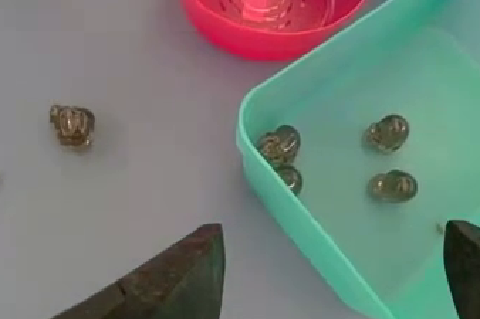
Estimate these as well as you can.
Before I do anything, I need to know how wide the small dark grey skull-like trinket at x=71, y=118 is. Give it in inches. Roughly 0.8 inches.
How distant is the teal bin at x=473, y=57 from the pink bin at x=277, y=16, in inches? Roughly 5.1 inches.
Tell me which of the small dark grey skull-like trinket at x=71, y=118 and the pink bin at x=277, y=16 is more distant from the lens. The pink bin.
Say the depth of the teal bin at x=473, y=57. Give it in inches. Roughly 11.7 inches.
